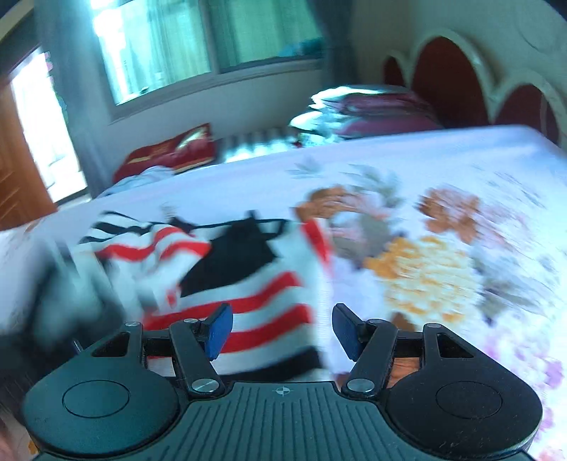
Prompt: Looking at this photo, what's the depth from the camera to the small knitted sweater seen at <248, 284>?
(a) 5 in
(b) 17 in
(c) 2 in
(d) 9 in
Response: d

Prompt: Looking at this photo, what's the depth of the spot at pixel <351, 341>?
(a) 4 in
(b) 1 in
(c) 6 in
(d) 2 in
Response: a

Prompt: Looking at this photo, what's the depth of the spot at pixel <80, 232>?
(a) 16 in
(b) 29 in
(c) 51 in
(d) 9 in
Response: a

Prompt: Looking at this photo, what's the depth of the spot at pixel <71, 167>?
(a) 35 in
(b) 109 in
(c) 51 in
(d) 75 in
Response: b

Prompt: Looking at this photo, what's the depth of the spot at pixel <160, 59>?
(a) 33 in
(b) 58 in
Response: b

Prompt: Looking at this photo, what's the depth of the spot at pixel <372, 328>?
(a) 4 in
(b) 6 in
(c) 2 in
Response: a

